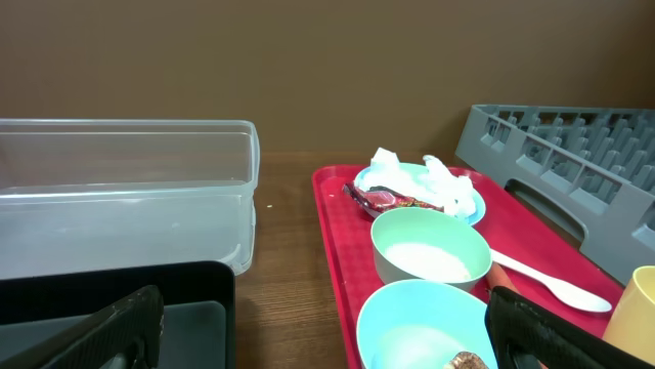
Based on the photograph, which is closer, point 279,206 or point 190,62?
point 279,206

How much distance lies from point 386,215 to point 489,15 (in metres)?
0.440

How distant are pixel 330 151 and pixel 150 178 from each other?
0.313 m

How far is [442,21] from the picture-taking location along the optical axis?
0.560 metres

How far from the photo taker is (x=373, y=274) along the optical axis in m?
0.354

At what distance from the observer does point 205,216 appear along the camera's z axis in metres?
0.410

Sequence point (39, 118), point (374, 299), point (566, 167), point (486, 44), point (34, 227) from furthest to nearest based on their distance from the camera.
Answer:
point (486, 44), point (39, 118), point (566, 167), point (34, 227), point (374, 299)

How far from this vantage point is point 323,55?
55.0 cm

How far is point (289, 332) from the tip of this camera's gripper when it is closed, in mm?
216

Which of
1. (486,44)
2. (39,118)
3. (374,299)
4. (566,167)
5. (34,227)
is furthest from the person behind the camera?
(486,44)

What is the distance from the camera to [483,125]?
0.596m

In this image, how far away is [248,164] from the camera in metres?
0.468

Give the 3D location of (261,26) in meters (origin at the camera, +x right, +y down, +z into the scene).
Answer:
(-0.103, -0.245, 0.509)

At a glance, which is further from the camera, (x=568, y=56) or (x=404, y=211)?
(x=568, y=56)

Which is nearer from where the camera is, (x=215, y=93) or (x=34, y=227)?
(x=34, y=227)

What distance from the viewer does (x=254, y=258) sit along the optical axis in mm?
365

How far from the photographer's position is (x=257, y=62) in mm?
534

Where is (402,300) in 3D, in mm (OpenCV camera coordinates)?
(63, 98, 280)

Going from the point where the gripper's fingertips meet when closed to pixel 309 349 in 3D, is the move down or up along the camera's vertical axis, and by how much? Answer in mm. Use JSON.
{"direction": "down", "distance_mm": 102}

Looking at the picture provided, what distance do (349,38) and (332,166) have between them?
0.700 feet

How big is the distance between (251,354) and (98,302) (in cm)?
13.9

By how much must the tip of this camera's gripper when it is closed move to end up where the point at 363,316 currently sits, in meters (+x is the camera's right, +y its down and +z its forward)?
(0.028, 0.065, 0.154)

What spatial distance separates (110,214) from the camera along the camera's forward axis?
1.290ft

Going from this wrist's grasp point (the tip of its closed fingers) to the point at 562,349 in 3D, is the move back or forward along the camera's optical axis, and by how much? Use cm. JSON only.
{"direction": "back", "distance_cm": 2.9}

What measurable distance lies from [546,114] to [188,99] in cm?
70.1

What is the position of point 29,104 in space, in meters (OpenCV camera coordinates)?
(-0.452, -0.123, 0.497)

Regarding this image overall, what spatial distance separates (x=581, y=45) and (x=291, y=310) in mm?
727
